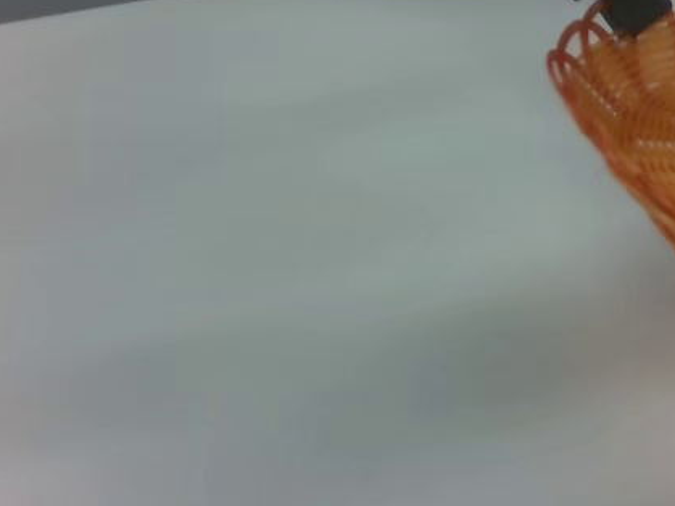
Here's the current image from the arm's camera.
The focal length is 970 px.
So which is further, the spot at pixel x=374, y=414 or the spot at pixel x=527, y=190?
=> the spot at pixel x=527, y=190
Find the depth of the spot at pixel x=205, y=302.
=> about 43.9 centimetres
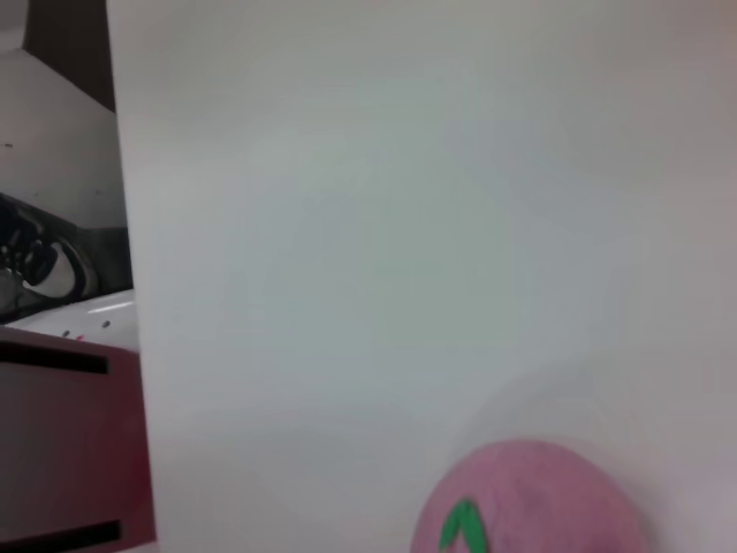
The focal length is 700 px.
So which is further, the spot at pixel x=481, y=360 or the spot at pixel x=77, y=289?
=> the spot at pixel x=77, y=289
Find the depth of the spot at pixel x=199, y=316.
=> about 26.3 centimetres
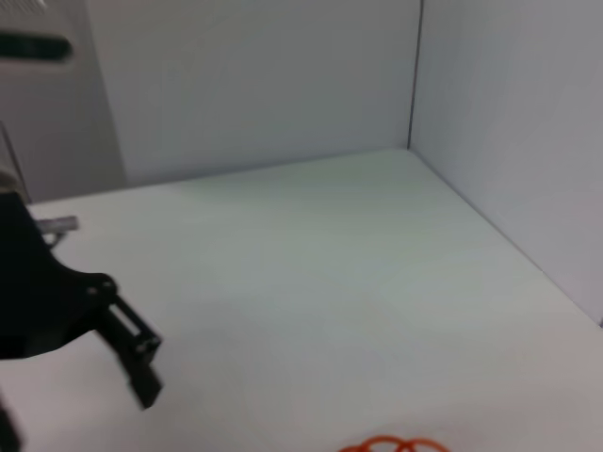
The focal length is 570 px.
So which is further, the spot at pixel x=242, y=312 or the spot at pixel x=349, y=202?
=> the spot at pixel x=349, y=202
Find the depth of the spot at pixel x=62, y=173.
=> about 104.8 centimetres
